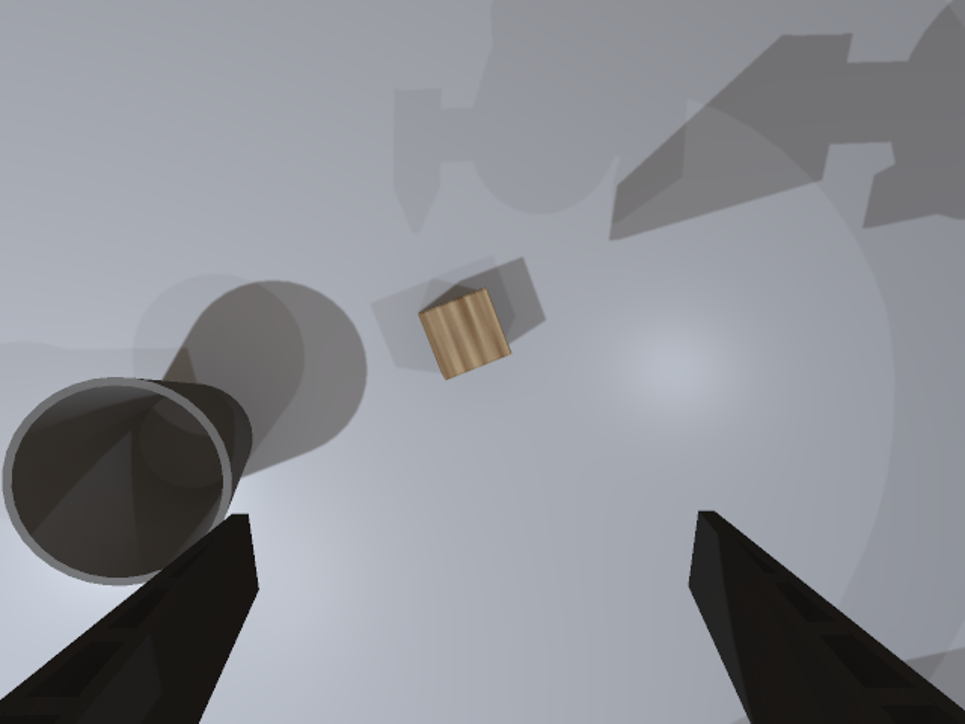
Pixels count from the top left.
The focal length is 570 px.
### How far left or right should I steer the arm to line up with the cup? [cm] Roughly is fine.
left: 16 cm

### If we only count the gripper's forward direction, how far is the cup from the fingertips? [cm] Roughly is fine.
roughly 13 cm

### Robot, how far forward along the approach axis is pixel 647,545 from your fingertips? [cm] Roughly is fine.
roughly 17 cm

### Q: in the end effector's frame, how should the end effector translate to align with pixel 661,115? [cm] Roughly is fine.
right: 10 cm, up: 10 cm

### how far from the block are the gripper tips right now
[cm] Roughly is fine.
roughly 15 cm

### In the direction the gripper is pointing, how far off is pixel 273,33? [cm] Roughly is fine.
roughly 21 cm

